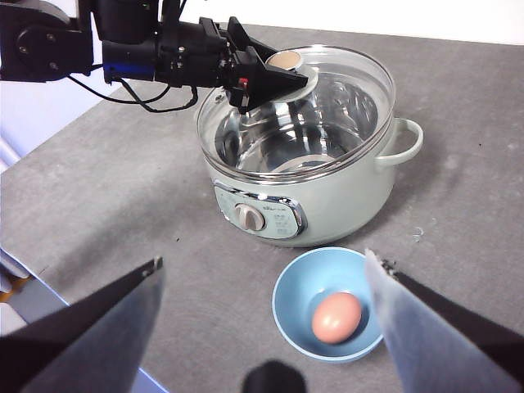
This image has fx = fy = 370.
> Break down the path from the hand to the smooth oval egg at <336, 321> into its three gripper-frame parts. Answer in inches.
2.7 to the right; 7.1 down; 7.2 forward
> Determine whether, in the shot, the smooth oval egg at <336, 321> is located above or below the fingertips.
below
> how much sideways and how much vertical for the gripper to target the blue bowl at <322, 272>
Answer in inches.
2.4 to the right; 6.3 down
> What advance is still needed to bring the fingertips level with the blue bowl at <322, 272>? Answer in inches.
9.5
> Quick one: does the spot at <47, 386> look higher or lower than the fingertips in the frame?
lower
